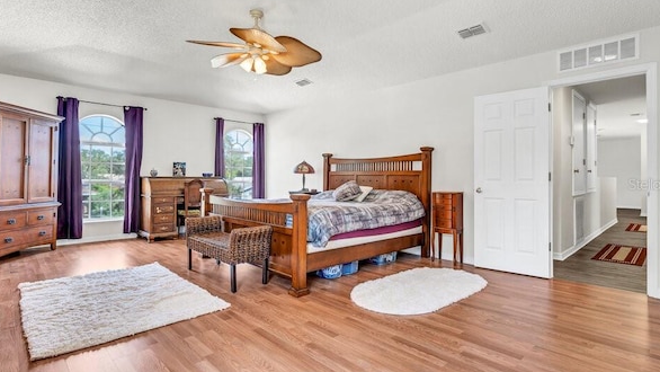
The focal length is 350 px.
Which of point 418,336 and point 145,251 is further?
point 145,251

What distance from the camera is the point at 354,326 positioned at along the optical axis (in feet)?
8.73

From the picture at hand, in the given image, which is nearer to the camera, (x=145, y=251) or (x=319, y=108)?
(x=145, y=251)

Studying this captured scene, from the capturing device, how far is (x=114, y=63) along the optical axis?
475 cm

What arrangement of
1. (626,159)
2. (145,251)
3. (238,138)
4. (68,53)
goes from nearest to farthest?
(68,53), (145,251), (238,138), (626,159)

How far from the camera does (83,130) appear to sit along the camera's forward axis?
6054mm

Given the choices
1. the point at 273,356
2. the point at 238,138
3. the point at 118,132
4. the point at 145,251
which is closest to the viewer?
the point at 273,356

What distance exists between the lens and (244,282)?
3770 millimetres

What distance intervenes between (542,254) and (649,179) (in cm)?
123

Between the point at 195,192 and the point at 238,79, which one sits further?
the point at 195,192

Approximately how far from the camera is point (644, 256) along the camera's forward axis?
4.80 meters

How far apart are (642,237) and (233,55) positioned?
24.5 ft

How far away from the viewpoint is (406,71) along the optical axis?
4.90 metres

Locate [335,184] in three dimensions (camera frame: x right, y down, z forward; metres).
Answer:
(0.09, -0.03, 6.35)

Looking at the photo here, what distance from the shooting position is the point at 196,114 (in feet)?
23.5

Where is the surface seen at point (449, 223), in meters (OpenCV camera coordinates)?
(1.60, 0.50, 4.62)

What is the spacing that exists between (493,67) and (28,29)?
5364mm

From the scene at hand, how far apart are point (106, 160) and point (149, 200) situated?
118 cm

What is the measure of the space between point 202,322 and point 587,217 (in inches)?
248

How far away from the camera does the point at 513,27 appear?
3.52 meters

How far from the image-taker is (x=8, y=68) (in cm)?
497

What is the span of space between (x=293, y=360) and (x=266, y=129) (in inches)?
256

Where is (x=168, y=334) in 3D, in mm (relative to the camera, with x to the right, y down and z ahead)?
(-1163, 1066, 2535)
